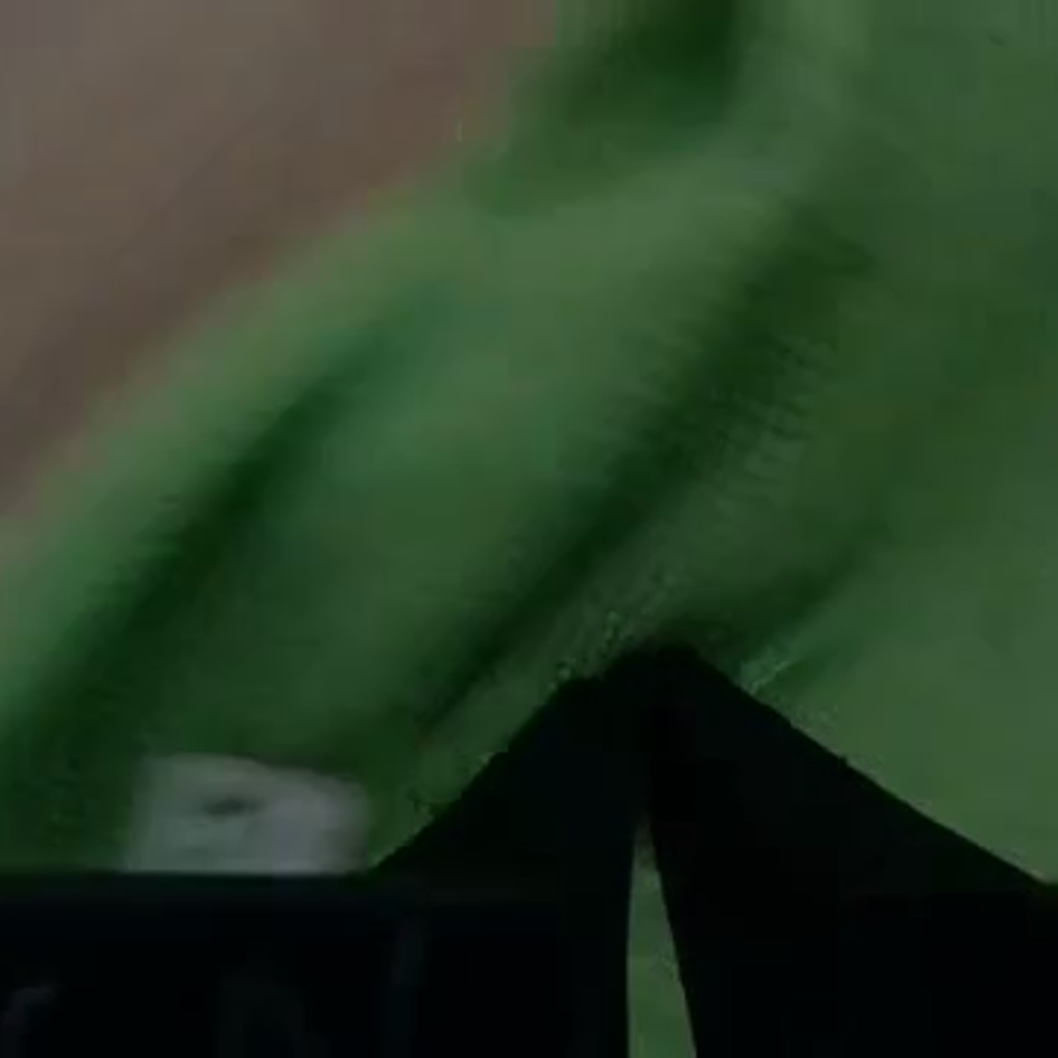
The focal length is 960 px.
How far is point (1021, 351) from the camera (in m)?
0.115
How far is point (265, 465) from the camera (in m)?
0.101
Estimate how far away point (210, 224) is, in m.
0.102
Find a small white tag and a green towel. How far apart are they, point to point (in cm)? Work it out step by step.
Small white tag: at (239, 818), depth: about 10.9 cm
Green towel: at (871, 368), depth: about 11.0 cm
Gap across the image: about 9.0 cm
Depth gap = 11.0 - 10.9 = 0.1 cm
Distance = sqrt(gap across the image^2 + depth gap^2) = sqrt(9.0^2 + 0.1^2) = 9.0 cm
